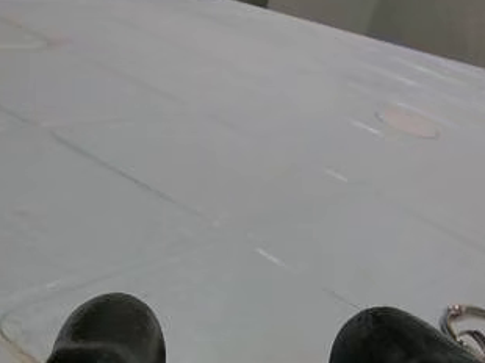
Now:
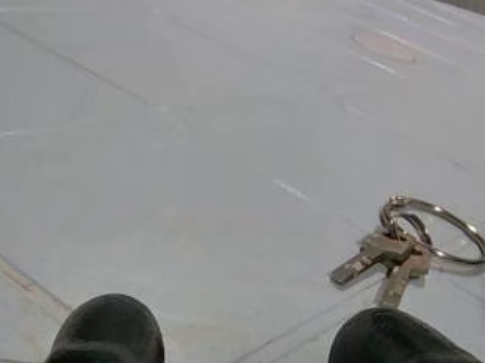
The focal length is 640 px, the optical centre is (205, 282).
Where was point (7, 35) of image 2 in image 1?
[66, 153]
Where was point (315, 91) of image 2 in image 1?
[354, 185]
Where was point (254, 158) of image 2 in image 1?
[314, 274]
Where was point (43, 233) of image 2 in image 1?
out of view
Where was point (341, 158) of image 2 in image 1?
[393, 264]
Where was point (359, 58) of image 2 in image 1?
[386, 140]
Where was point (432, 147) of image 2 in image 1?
[472, 240]
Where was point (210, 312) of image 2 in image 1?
out of view
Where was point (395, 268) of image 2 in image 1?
out of view
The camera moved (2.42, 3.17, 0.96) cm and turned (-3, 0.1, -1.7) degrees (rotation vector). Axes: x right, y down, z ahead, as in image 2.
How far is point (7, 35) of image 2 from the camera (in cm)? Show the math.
In image 1: (66, 153)
Lens distortion: small
With the camera's turn undone = (66, 153) rotated by (3, -0.1, 1.7) degrees = (68, 114)
Disparity in y = 114 - 35 = 79 px
Pixels from centre = 114 - 282 = -168 px
Depth = (focal length × move down - pixels from centre × move ahead) / disparity = (640 × 3.17 - (-168) × 0.96) / 79 = (2028.8 - (-161.28)) / 79 = 2190.08 / 79 = 27.7 cm
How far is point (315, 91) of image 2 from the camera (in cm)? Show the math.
In image 1: (354, 185)
Lens distortion: small
With the camera's turn undone = (354, 185) rotated by (3, -0.1, 1.7) degrees = (358, 155)
Disparity in y = 155 - 91 = 64 px
Pixels from centre = 155 - 282 = -127 px
Depth = (focal length × move down - pixels from centre × move ahead) / disparity = (640 × 3.17 - (-127) × 0.96) / 64 = (2028.8 - (-121.92)) / 64 = 2150.72 / 64 = 33.6 cm
